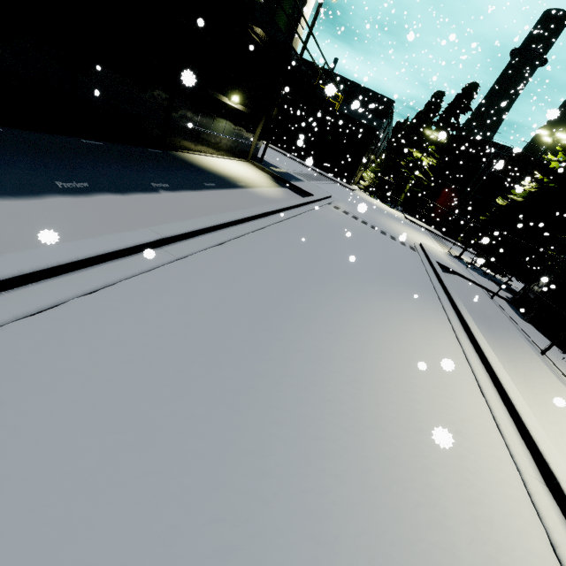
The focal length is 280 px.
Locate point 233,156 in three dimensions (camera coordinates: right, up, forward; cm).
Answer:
(-296, 746, 1675)

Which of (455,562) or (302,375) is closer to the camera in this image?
(455,562)

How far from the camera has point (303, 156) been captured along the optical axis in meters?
40.4

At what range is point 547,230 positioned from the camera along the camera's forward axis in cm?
1939

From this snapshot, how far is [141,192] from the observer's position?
7.28m

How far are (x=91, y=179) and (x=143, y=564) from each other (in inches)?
275

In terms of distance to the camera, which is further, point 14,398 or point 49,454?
point 14,398

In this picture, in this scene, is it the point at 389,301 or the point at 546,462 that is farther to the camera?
the point at 389,301

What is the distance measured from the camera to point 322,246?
10000mm

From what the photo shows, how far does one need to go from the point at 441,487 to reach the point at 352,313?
11.6ft

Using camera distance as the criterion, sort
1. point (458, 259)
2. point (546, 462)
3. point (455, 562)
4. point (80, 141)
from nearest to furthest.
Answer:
point (455, 562) < point (546, 462) < point (80, 141) < point (458, 259)

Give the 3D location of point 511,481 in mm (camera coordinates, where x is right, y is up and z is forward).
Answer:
(3316, -2880, 4105)

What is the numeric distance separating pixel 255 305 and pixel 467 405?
14.4 ft

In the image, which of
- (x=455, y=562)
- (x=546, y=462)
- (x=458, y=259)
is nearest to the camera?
(x=455, y=562)

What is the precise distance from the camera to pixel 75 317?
10.7 feet

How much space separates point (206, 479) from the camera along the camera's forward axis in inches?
97.3

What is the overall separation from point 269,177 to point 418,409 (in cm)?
1584

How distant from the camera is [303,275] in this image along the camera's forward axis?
7129mm

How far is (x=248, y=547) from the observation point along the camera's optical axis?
222 centimetres

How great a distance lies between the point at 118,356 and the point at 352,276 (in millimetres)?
6917

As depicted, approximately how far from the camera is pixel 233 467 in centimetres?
265

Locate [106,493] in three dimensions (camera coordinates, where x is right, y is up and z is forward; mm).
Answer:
(-1324, -1582, 2123)

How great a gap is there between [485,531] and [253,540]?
2851 mm
